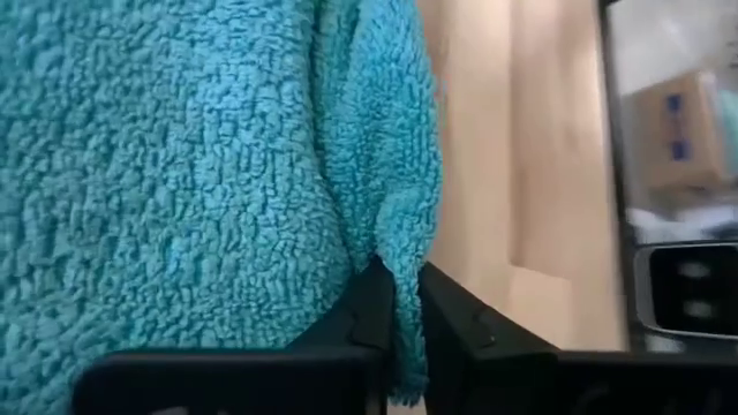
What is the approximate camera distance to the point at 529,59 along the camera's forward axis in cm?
17.7

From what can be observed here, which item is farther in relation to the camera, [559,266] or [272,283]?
[559,266]

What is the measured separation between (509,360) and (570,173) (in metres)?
0.165

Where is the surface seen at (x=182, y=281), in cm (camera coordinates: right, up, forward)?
(-4.2, -1.6, 8.3)

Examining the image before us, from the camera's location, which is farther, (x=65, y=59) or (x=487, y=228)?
(x=487, y=228)

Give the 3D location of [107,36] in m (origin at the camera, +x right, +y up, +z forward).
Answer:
(-0.058, 0.038, 0.082)

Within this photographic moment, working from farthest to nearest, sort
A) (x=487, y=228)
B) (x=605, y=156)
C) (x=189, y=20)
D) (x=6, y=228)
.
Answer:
(x=605, y=156), (x=487, y=228), (x=189, y=20), (x=6, y=228)

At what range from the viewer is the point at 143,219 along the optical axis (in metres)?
0.081

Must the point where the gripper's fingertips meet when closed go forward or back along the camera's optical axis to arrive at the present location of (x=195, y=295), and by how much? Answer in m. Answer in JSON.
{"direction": "back", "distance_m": 0.026}

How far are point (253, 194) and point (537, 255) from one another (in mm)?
124

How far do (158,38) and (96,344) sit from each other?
7.0cm

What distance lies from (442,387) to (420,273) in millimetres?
28

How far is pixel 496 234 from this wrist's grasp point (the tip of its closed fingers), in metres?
0.053

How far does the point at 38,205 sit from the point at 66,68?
0.096 feet

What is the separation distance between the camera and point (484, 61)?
0.157 metres

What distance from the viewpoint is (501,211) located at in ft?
0.489

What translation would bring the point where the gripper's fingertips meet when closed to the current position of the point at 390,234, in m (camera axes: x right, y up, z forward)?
(-0.006, 0.013, -0.016)

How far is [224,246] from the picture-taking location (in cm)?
8.7

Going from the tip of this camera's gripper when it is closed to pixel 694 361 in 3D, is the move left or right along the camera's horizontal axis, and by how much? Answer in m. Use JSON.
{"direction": "right", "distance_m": 0.021}

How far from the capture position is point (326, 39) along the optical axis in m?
0.110

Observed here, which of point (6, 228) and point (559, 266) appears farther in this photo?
point (559, 266)

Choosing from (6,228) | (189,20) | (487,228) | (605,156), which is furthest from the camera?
(605,156)

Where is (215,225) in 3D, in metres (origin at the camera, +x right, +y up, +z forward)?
(-0.037, -0.003, 0.087)

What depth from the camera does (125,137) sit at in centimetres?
8.1

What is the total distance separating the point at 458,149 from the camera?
0.139 meters

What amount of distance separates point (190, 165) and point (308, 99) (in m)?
0.035

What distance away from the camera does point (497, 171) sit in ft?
0.494
